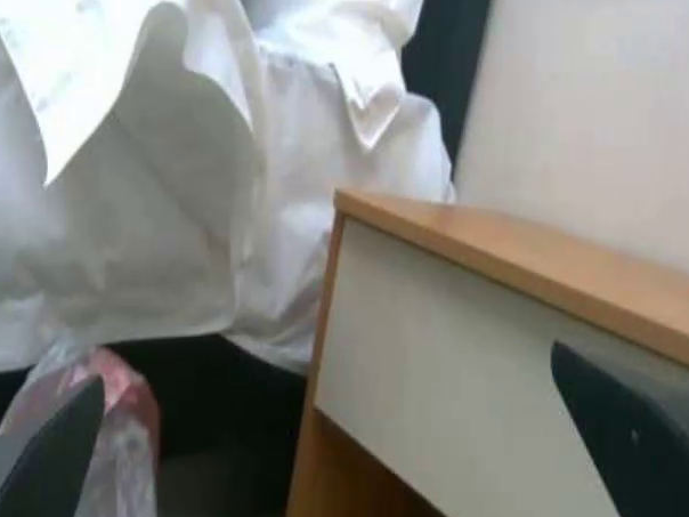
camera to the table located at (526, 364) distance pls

Around 403 mm.

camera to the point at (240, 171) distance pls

Around 396 mm.

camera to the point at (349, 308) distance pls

Around 529 mm.

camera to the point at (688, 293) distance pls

Around 485 mm.

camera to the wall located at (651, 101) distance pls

Around 671 mm.

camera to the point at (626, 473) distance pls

Around 101 mm.

